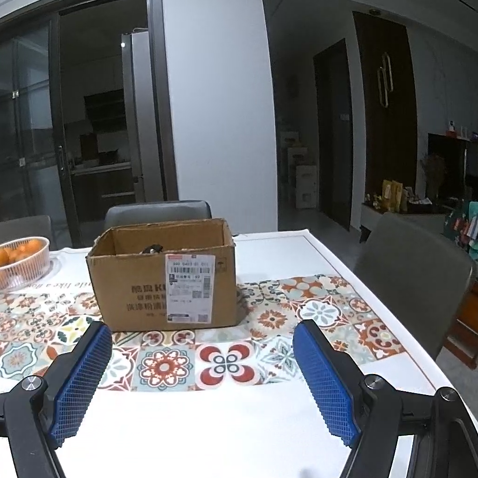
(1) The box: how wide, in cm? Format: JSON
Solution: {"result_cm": 23.0}
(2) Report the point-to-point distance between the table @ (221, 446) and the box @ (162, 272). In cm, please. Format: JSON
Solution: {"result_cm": 26.0}
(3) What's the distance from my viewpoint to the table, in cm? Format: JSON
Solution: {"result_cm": 26.6}
